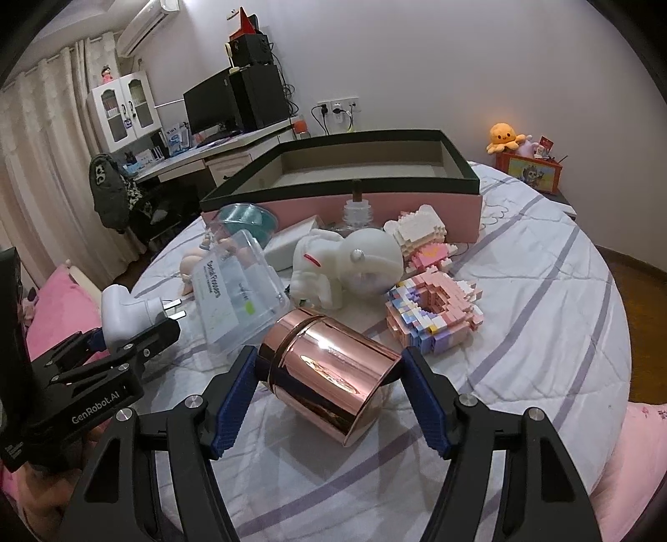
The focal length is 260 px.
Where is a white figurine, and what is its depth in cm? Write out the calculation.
Pixel: (364, 262)
Endpoints: (292, 269), (403, 267)
Span in pixels = √((403 - 292)² + (269 - 267)²) = 111 px
Actual span ≈ 6.6 cm
Depth = focal length · actual span / span in pixels = 260 · 6.6 / 111 = 15.5 cm
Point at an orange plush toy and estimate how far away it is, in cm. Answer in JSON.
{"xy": [503, 138], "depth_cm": 80.8}
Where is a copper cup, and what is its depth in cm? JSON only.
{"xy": [327, 371], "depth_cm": 9.1}
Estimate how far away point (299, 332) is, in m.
0.101
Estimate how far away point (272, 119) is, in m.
1.147
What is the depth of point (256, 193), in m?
0.225
